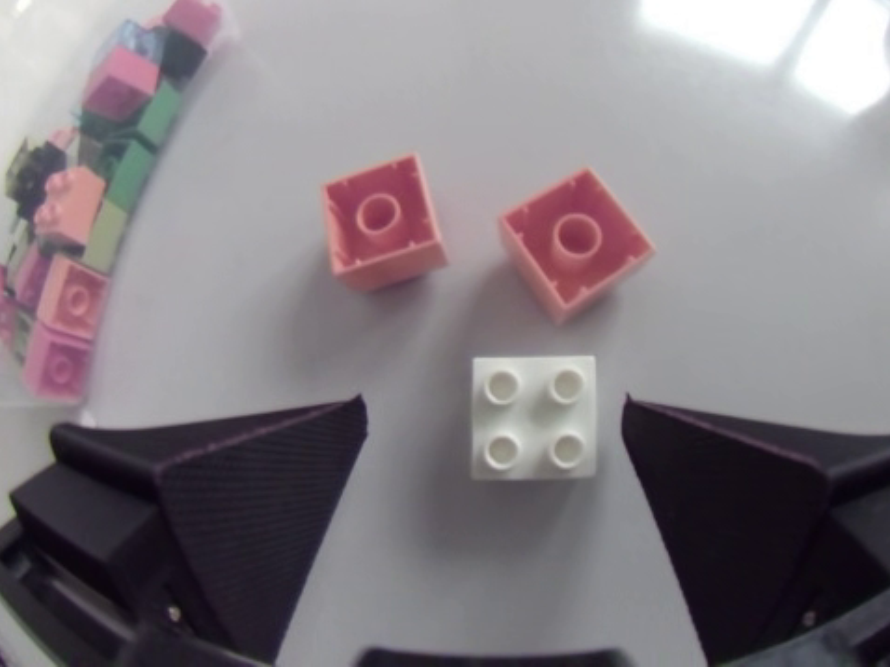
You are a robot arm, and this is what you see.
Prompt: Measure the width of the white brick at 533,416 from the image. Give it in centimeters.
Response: 3.1 cm.

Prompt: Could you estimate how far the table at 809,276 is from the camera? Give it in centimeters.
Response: 12.5 cm.

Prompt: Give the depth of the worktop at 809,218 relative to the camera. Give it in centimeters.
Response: 13.1 cm.

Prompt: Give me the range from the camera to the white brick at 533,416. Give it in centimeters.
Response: 10.1 cm.

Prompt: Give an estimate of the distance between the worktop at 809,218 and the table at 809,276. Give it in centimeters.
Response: 2.5 cm.

